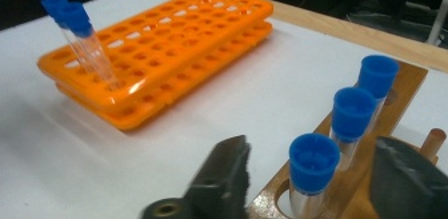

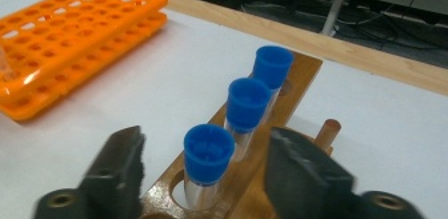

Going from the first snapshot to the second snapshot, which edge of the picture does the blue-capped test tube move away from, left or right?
right
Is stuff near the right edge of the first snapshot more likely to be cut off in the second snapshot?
no
